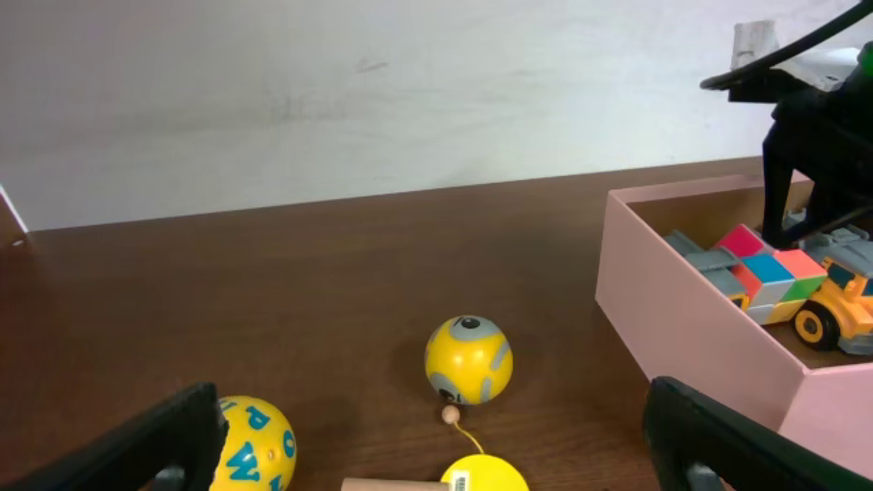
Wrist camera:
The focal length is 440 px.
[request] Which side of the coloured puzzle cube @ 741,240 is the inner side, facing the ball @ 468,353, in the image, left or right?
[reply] left
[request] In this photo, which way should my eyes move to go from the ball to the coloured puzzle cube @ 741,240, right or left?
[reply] right
